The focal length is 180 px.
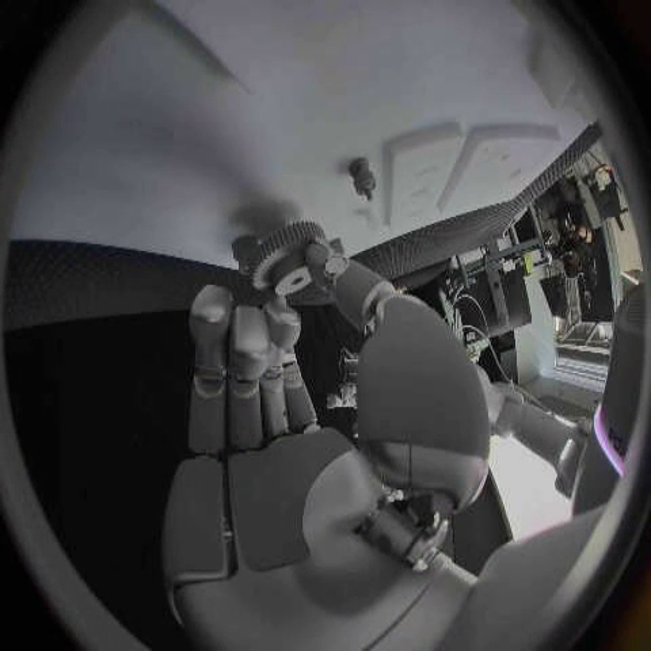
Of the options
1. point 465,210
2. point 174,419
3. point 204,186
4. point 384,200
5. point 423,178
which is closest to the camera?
point 204,186

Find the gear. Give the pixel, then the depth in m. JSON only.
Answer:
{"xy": [288, 251], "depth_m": 0.118}

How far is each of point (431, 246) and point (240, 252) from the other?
14.84 inches

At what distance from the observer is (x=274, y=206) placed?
0.113 meters

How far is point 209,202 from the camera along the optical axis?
0.086 m

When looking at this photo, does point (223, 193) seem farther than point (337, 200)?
No

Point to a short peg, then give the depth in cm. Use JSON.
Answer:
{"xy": [364, 175], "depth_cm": 9.3}

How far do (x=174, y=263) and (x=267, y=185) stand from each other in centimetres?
10.1

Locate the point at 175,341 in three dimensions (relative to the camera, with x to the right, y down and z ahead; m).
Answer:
(-0.448, 0.039, 0.463)

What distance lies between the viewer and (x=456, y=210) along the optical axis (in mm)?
182

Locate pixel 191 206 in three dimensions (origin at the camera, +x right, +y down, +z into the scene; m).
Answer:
(-0.074, -0.055, 0.081)

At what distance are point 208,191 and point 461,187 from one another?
21.2cm

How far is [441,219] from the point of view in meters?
0.202

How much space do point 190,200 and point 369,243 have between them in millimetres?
213

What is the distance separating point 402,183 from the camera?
111 mm

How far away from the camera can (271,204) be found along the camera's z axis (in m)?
0.110

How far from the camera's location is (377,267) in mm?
403

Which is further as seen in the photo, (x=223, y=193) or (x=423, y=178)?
(x=423, y=178)

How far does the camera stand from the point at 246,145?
64mm

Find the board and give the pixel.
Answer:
(204, 137)
